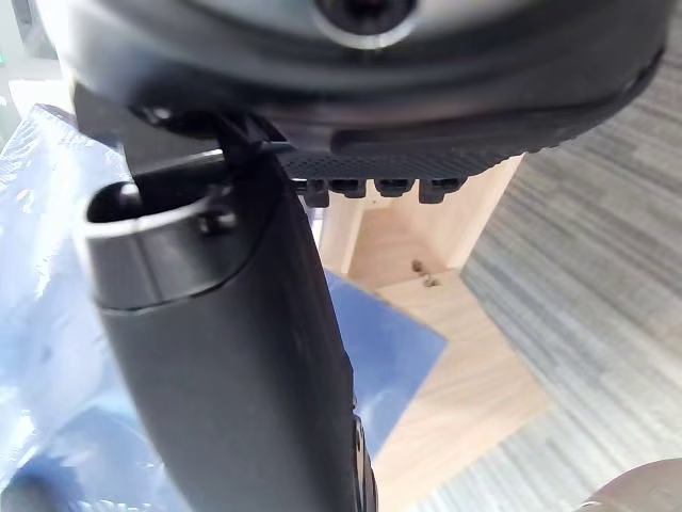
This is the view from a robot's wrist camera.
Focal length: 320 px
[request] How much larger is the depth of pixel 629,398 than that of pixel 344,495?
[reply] 58.2 cm
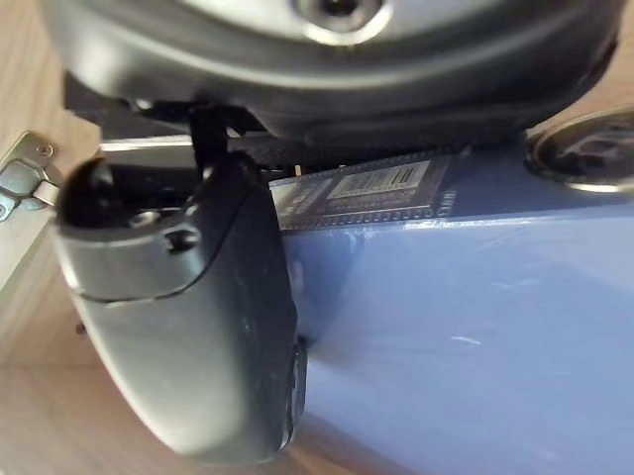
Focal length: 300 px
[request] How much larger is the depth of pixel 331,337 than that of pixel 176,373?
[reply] 3.1 cm
